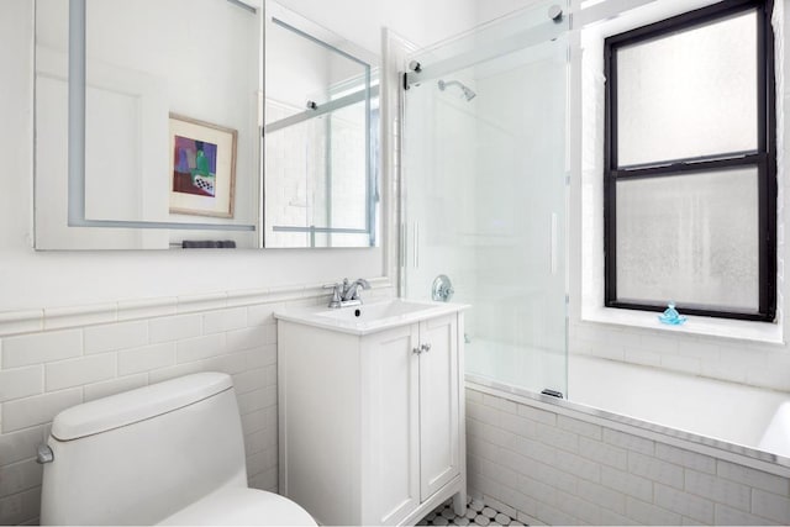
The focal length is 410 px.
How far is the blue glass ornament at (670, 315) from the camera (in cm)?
233.2
